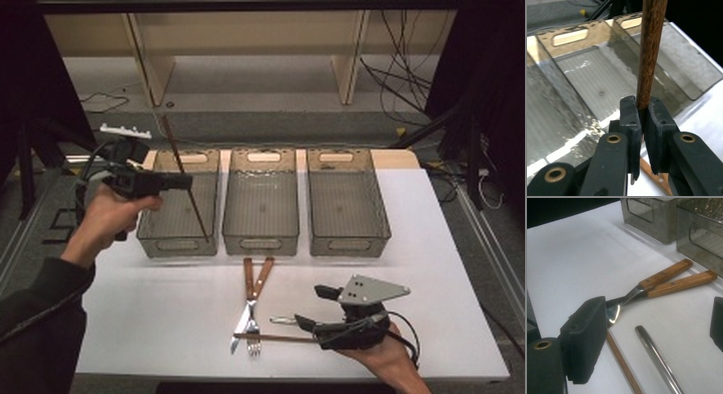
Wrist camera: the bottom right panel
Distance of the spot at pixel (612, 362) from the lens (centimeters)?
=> 18.6 centimeters.
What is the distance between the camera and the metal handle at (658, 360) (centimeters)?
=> Maybe 17.9 centimeters.
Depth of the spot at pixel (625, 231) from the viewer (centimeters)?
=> Depth: 38.3 centimeters.
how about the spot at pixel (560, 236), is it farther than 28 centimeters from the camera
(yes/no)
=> Yes
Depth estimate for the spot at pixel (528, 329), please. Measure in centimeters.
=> Somewhere near 111.4 centimeters.
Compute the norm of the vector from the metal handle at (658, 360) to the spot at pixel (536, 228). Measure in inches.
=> ~17.1 inches
